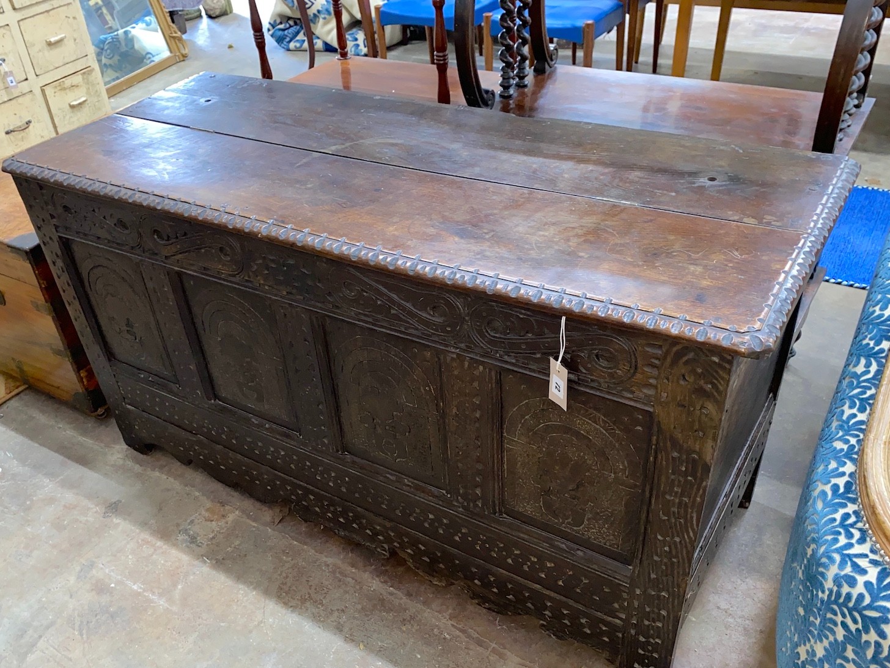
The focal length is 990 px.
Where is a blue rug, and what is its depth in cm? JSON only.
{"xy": [859, 237], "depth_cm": 268.8}
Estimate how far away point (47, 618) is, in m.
1.817
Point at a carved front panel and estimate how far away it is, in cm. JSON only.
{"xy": [574, 462], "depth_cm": 145.1}
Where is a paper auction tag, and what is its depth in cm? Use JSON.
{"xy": [558, 370], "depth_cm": 134.3}
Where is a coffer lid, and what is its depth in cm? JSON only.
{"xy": [479, 197], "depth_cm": 151.8}
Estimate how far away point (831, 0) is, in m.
3.180
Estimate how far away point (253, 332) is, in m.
1.707
